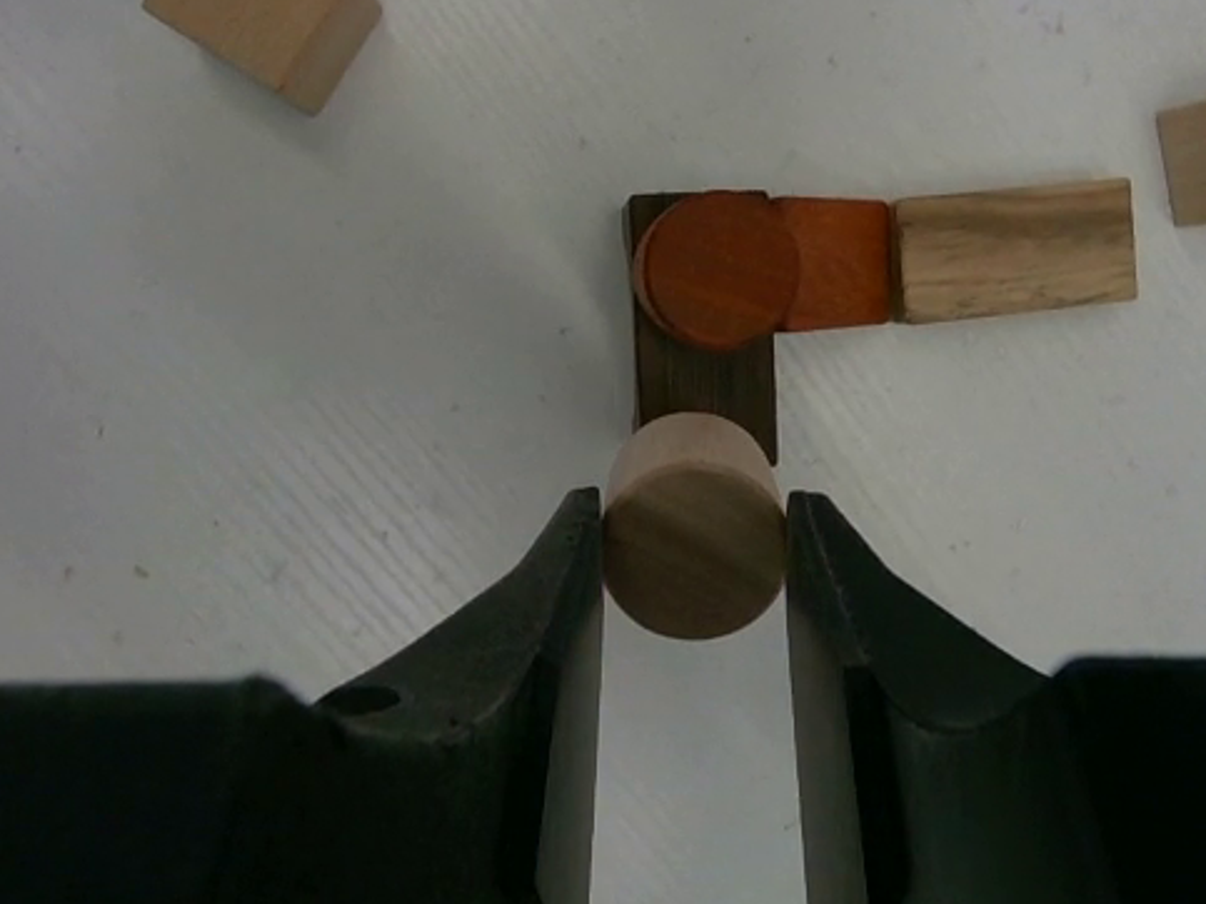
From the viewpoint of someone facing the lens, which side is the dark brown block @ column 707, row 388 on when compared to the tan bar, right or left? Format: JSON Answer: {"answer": "right"}
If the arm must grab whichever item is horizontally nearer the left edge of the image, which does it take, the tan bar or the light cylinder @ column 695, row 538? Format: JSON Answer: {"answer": "the light cylinder"}
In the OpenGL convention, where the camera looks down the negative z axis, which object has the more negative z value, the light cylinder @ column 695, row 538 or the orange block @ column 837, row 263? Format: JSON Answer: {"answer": "the orange block"}
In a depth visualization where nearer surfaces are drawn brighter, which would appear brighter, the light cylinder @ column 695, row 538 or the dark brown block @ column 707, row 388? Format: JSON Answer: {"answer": "the light cylinder"}
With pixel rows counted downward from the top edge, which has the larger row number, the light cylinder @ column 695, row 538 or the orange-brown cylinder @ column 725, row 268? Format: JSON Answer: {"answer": "the light cylinder"}
